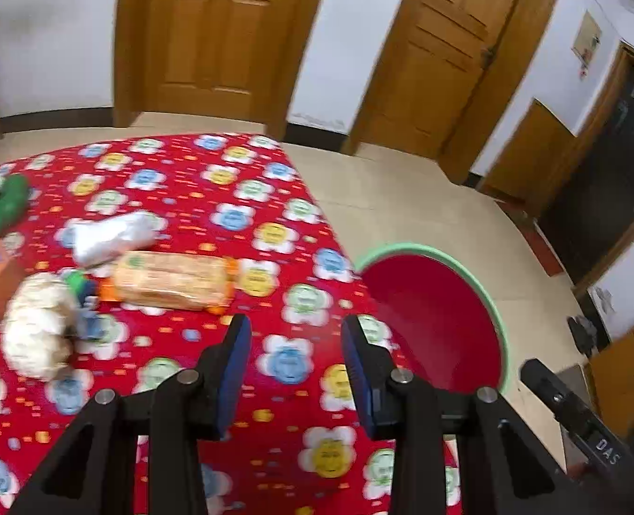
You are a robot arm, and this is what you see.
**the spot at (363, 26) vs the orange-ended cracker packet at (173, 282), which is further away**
The more distant is the spot at (363, 26).

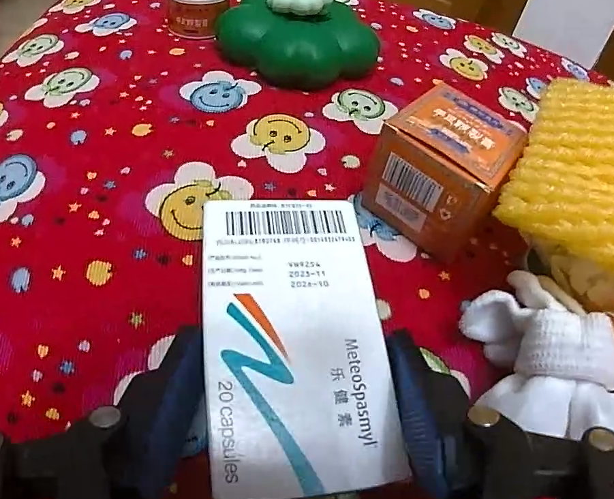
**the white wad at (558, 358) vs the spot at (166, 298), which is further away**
The more distant is the spot at (166, 298).

